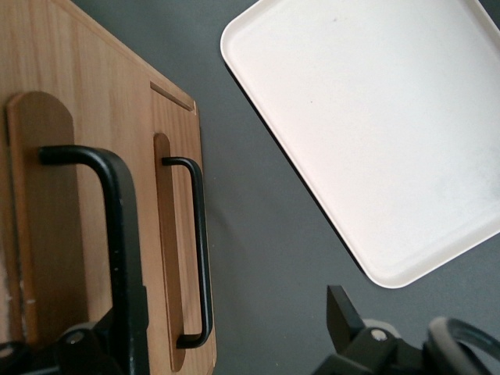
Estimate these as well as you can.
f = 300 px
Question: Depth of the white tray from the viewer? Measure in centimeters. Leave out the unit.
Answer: 35.5

